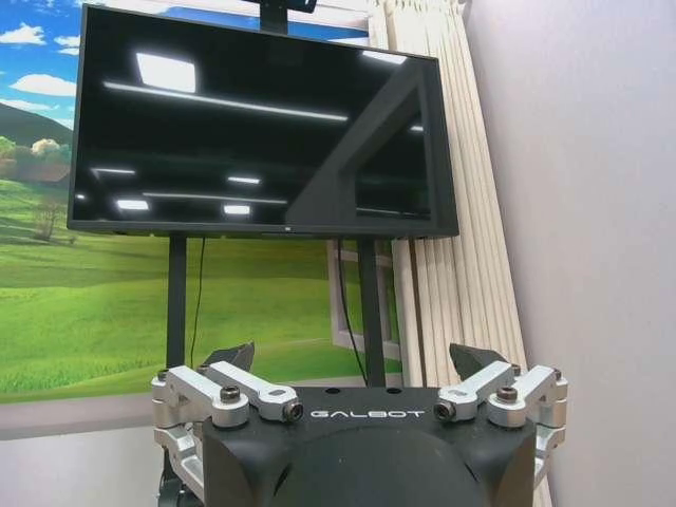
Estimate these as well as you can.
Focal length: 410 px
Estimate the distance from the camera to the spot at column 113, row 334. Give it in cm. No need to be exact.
About 109 cm
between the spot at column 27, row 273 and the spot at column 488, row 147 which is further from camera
The spot at column 488, row 147
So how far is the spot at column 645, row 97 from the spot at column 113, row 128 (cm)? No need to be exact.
About 119 cm
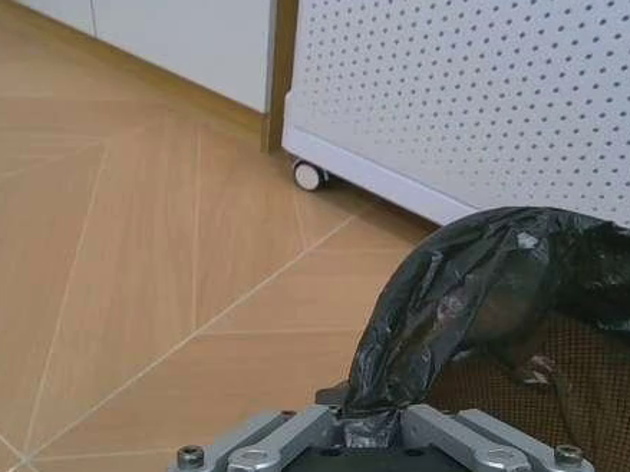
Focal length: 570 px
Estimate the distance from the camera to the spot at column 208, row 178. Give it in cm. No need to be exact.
About 85 cm
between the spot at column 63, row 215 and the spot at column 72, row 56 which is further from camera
The spot at column 72, row 56
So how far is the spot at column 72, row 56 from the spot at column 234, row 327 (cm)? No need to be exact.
About 79 cm
